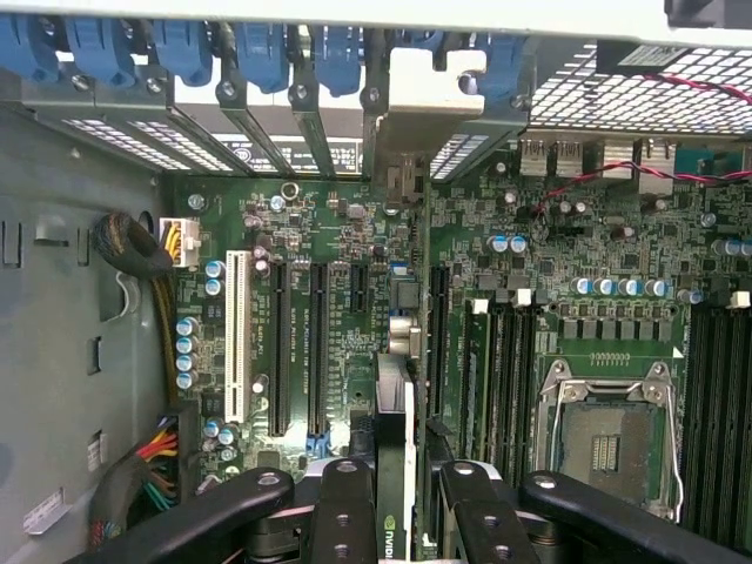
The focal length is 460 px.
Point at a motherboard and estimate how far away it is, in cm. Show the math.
Pixel: (565, 287)
Edge pixels: (178, 306), (695, 350)
Size in the image = √((695 − 178)² + (350 − 306)²) = 519 px
Real size ≈ 27.7 cm
Depth = focal length × real size ÷ size in the image = 460 × 27.7 ÷ 519 = 24.6 cm
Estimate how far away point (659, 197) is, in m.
0.243
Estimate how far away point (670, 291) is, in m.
0.248
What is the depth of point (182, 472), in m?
0.222
